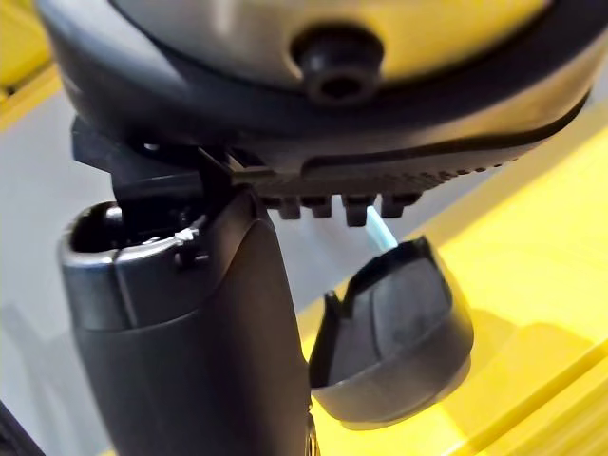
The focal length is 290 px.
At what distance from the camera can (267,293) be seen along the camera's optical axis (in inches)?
2.93

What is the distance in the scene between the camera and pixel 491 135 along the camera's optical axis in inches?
2.42

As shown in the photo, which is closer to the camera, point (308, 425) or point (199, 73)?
point (199, 73)

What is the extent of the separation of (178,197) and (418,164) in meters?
0.058

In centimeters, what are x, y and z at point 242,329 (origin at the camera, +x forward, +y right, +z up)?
(6.4, -1.5, -2.2)

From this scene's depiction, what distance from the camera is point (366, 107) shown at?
57mm

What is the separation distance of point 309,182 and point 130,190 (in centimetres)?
4.4

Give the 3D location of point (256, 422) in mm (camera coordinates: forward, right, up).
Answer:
(66, -13, -44)

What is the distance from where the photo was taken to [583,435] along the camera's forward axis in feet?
0.394

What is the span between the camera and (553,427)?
12.2 centimetres

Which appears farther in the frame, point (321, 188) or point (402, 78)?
point (321, 188)

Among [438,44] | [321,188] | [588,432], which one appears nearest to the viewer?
[438,44]

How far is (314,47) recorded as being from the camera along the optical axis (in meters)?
0.048

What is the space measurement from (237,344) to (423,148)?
0.060 metres

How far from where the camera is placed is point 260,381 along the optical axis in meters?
0.069

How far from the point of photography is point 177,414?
5.8 cm

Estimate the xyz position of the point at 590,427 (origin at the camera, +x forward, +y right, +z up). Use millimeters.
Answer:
(120, 122, -86)

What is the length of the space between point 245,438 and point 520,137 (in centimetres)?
9.1

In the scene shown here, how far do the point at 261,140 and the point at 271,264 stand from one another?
33 millimetres

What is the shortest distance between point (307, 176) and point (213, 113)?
2.8 centimetres

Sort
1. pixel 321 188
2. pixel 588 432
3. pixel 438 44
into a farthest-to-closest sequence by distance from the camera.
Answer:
pixel 588 432, pixel 321 188, pixel 438 44

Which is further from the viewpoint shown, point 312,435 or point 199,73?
point 312,435

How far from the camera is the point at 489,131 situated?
0.199ft
